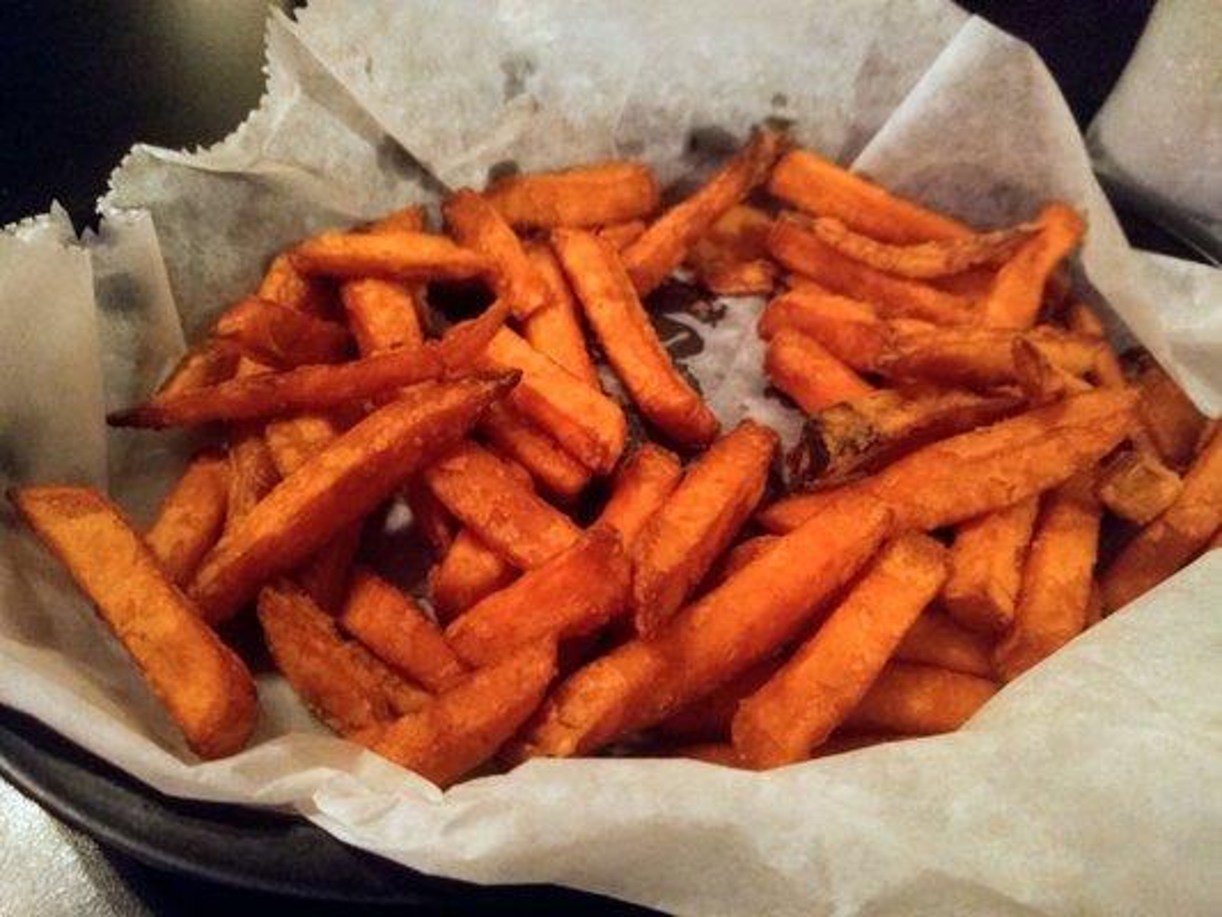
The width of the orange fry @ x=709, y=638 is 1.4 cm.
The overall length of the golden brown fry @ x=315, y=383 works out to 7.9 cm.
